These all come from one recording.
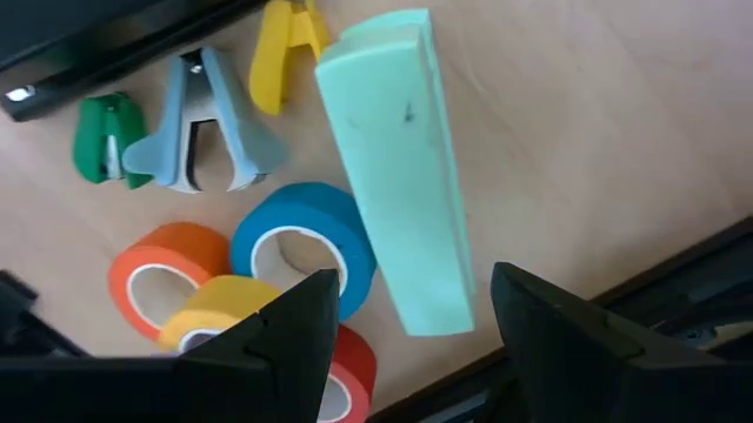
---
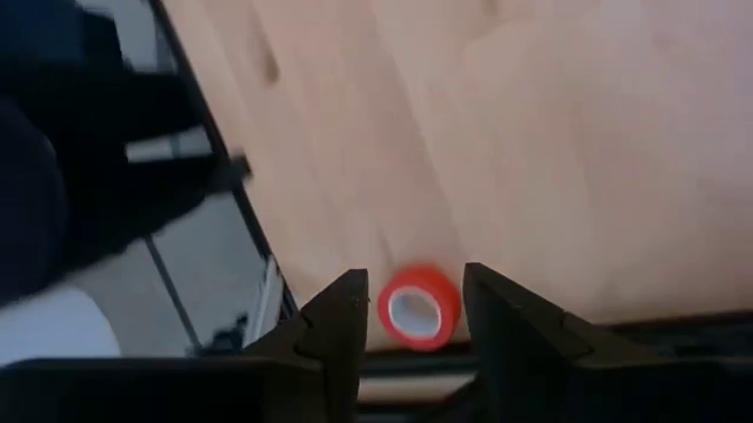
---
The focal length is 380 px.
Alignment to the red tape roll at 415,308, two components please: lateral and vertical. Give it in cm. right: 1.7 centimetres; down: 11.0 centimetres
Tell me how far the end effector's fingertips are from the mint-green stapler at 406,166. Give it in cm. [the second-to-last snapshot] 3.2 centimetres
